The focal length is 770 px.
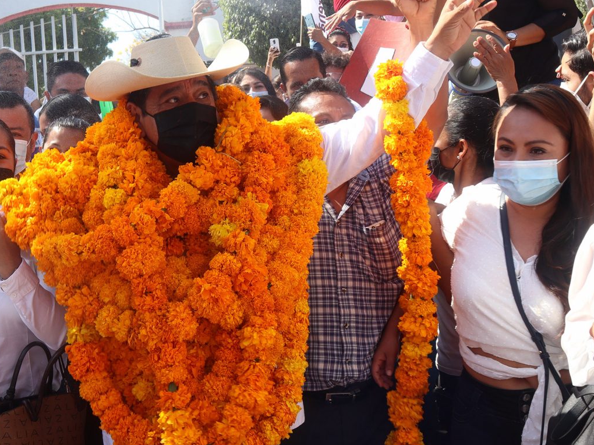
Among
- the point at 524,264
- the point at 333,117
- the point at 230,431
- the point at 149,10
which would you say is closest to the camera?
the point at 230,431

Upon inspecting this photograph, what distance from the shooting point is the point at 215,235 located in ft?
8.57

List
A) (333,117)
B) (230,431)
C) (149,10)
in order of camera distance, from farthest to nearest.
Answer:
(149,10) > (333,117) > (230,431)

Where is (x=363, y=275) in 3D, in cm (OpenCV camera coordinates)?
(26, 21, 316)

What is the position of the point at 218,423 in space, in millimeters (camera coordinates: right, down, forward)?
(-258, 658, 2496)

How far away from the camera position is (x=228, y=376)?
8.46ft

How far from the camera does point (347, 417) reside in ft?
10.1

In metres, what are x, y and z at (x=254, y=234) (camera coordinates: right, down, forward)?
(-0.15, 0.04, 2.67)

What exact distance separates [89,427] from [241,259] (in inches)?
38.6

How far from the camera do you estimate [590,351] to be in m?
2.35

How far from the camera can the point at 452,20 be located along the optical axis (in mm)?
2848

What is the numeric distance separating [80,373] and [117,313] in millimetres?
241

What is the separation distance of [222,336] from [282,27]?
17295 mm

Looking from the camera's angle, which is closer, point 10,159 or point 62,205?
point 62,205

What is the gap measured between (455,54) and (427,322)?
2048 mm

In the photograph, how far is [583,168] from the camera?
3054 mm

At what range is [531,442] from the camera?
2787 millimetres

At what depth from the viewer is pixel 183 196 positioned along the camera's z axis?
8.65ft

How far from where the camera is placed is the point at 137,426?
2.51m

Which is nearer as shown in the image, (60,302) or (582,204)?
(60,302)

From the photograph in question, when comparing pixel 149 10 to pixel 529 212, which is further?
pixel 149 10

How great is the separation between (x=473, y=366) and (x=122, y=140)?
159 cm

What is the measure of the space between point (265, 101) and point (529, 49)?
158cm
